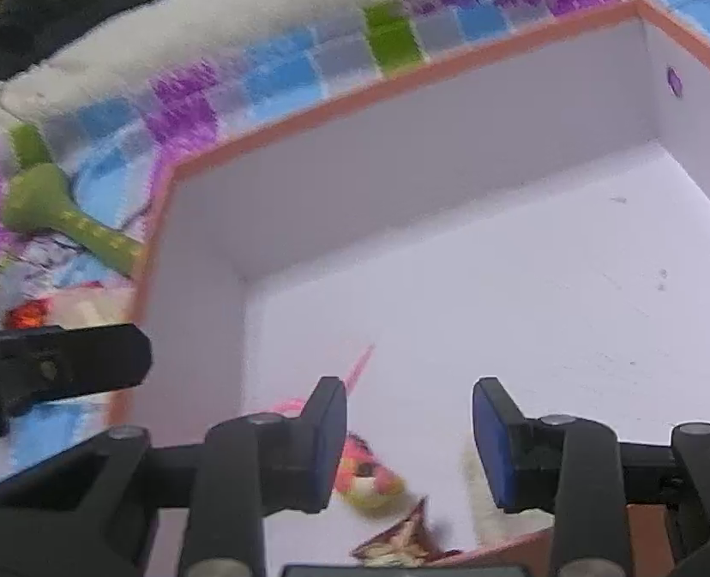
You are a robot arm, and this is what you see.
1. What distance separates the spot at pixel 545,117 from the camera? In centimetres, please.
40 centimeters
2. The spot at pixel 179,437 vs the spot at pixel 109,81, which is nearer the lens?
the spot at pixel 179,437
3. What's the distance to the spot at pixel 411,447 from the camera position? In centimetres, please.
33 centimeters
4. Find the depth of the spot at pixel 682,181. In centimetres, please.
38 centimeters
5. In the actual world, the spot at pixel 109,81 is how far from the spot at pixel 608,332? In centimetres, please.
64 centimeters
